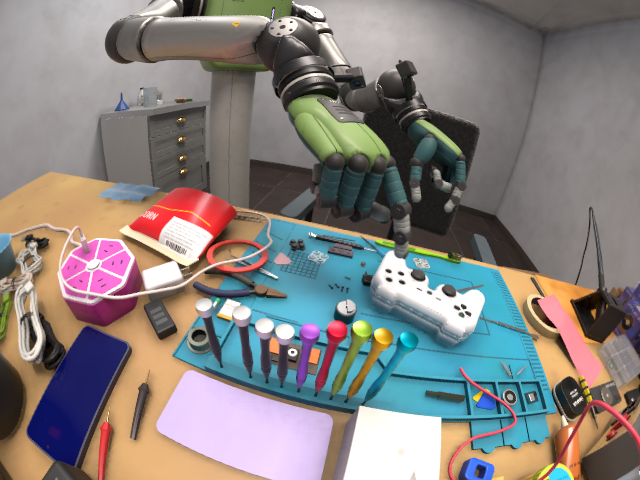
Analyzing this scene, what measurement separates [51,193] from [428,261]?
962 mm

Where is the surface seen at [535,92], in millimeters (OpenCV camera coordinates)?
(2438, -1669, 1828)

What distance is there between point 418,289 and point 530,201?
2701mm

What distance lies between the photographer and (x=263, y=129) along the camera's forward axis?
9.100ft

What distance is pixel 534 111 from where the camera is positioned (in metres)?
1.899

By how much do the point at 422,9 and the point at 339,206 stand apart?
2.964m

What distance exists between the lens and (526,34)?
1.500m

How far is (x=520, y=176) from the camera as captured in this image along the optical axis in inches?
87.43

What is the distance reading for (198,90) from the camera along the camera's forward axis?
214.6 centimetres

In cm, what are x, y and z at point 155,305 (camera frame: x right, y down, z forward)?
(-18.3, 7.3, 23.9)

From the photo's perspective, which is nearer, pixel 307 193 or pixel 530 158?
pixel 307 193

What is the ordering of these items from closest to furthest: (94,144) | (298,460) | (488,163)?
(298,460), (94,144), (488,163)

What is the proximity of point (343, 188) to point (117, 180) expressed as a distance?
75.62 inches

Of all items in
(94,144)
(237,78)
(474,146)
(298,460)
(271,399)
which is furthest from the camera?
(94,144)

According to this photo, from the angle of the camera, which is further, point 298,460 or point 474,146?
point 474,146

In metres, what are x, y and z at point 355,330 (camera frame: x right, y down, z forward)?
(0.019, 0.049, 0.133)

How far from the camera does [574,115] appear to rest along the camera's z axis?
4.174ft

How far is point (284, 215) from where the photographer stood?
0.687 m

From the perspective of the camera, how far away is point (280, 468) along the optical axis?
13.8 centimetres

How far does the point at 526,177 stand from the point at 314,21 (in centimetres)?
270.3

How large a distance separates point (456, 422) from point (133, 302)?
1.219 ft

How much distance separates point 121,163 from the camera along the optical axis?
1316 mm

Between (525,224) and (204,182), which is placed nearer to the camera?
(204,182)
